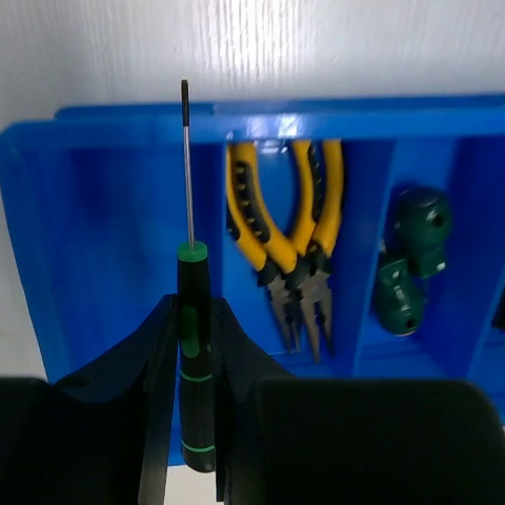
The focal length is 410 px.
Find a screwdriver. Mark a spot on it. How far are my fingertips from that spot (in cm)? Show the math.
Where the fingertips would meet: pixel (196, 304), depth ≈ 14.9 cm
Screwdriver: pixel (196, 388), depth ≈ 14.3 cm
Forward = object depth - fingertip depth = 14.3 - 14.9 = -0.6 cm
Right of the fingertips ≈ 0.0 cm
Down from the fingertips ≈ 2.9 cm
Straight-line distance = sqrt(forward^2 + right^2 + down^2) = sqrt((-0.6)^2 + 0.0^2 + 2.9^2) = 3.0 cm
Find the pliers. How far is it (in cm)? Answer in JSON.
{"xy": [301, 257], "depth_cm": 25.3}
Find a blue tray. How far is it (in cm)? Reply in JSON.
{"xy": [91, 178], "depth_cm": 23.9}
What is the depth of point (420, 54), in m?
0.23
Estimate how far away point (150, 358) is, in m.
0.09
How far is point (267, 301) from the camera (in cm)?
29.1
